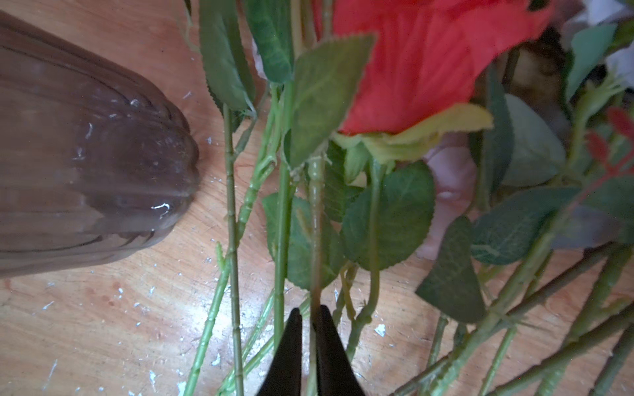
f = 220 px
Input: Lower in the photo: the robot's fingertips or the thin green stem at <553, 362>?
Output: The thin green stem at <553, 362>.
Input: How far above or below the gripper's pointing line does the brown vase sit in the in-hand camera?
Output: 6.2cm up.
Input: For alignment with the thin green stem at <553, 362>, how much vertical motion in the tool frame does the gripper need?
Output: 1.6cm down.
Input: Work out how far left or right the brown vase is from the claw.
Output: 8.0cm to the left.
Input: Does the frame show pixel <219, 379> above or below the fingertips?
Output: Below.
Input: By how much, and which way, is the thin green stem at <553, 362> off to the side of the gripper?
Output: 10.5cm to the right.
